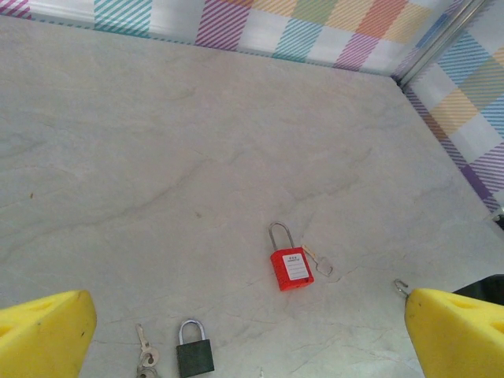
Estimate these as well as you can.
For someone standing across from the camera and looking straight back at it, is the black padlock at (194, 356) to the left or right of the loose key at (319, 261)?
right
Suppose a pointer is wrongly resting on the loose key at (319, 261) instead of the black padlock at (194, 356). To fix it, should it slide right or left in the picture?
left
In a coordinate system for this image where y increases upward, would the red padlock at (290, 268) get a lower y value than the black padlock at (194, 356)?
no
Using screen coordinates where y increases downward, is the dy needed to move a cursor from the black padlock at (194, 356) to the loose key at (319, 261) negative or positive?
negative
